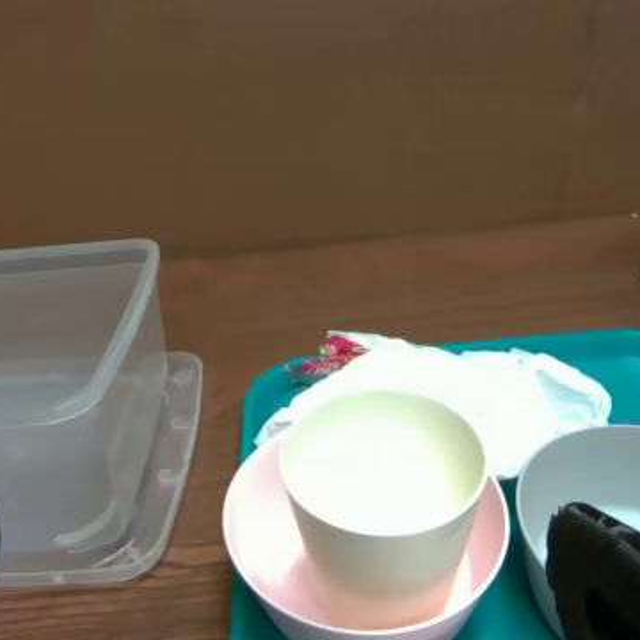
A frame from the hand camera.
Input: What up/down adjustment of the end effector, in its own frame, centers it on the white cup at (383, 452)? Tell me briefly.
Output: You'd move 3 inches down.
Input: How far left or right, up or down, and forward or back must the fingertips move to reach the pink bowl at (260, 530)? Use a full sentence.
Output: Move 0 inches to the left, 5 inches down and 4 inches forward.
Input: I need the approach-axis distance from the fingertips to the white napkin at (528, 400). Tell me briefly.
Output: Estimated 8 inches.
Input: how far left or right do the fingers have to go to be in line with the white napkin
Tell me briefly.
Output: It comes to 6 inches to the right.
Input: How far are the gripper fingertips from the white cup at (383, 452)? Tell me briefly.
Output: approx 6 inches
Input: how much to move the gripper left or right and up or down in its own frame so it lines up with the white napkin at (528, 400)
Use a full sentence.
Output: It's 6 inches to the right and 5 inches down in the gripper's frame.
